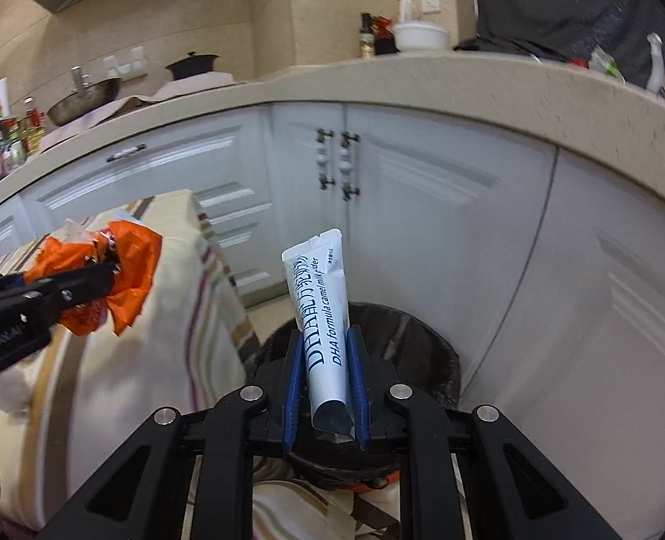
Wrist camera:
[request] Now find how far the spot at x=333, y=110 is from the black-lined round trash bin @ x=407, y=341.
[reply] 0.395 metres
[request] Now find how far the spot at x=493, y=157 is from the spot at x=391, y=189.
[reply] 0.176 metres
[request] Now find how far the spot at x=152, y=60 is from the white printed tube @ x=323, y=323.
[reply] 1.360 metres
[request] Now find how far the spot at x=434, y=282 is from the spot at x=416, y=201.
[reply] 0.110 metres
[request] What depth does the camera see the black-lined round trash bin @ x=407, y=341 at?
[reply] 0.408 metres
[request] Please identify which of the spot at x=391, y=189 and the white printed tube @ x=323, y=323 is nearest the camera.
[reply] the white printed tube @ x=323, y=323
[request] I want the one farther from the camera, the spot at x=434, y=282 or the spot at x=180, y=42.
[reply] the spot at x=180, y=42
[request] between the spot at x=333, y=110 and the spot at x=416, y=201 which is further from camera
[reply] the spot at x=333, y=110
